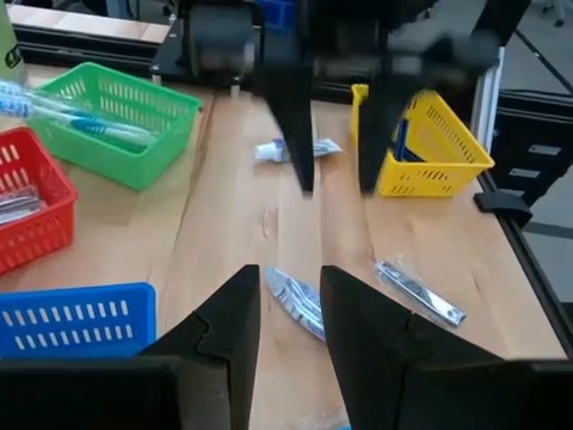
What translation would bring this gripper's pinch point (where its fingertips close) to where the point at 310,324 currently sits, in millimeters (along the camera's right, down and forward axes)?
(16, 62, 182)

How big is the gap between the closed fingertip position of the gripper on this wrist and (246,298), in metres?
0.029

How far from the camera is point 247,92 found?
0.537 metres

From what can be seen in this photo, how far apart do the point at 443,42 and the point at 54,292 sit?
276mm

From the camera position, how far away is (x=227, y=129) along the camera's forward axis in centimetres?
47.1

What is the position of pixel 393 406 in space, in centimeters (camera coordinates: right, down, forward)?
(1.7, 3.1, 6.4)

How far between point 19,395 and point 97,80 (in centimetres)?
46.9

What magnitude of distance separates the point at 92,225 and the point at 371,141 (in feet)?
0.825

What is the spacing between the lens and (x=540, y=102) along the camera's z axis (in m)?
0.619

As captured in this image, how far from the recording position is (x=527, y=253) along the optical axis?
40.9 cm

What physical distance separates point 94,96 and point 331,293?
0.443 meters

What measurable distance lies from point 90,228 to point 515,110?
596 millimetres

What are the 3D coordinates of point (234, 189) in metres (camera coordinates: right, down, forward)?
(-0.054, -0.027, 0.399)

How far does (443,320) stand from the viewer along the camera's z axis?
324 mm

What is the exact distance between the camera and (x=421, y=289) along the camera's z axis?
33.9 centimetres

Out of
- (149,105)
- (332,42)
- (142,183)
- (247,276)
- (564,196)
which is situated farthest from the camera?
(564,196)

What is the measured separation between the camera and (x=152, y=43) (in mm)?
558

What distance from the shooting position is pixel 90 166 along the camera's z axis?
368mm

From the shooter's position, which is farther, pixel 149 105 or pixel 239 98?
pixel 239 98

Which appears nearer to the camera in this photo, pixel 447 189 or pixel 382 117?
pixel 382 117

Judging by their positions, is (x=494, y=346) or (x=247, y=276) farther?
(x=494, y=346)

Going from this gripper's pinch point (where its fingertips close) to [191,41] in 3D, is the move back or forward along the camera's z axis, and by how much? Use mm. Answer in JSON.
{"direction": "forward", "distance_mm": 90}

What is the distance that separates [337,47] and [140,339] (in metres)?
0.229

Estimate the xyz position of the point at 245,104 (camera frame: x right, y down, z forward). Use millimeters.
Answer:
(-56, -148, 517)

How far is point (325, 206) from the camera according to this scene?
40.5cm

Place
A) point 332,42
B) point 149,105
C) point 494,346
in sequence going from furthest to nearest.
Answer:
point 149,105 > point 494,346 > point 332,42

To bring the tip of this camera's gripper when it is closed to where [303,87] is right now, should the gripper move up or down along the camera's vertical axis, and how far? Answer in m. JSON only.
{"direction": "up", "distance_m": 0.092}
